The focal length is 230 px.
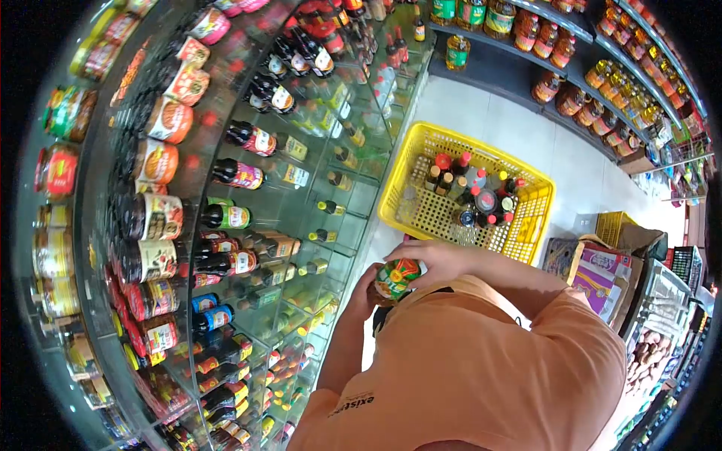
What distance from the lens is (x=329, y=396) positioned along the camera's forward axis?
1.217ft

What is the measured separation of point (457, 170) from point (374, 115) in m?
0.486

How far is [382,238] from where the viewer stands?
161.7 centimetres

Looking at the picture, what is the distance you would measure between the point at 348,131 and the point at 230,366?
1011 mm

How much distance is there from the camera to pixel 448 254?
0.395 metres

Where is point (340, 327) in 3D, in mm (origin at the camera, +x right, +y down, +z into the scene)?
(-65, 220, 483)

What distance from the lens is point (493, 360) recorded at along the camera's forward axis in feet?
0.697

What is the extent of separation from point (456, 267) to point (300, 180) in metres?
0.648

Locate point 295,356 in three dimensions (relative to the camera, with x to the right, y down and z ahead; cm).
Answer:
(-42.6, 73.2, 114.6)

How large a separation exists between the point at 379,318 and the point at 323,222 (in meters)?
0.812

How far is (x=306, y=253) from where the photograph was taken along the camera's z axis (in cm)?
134.8

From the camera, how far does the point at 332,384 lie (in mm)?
463

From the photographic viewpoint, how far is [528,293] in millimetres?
317

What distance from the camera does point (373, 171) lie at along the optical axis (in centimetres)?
133.1

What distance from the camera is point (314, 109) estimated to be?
67.5 cm

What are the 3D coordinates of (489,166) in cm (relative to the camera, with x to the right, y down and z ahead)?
(50.4, -26.5, 85.5)
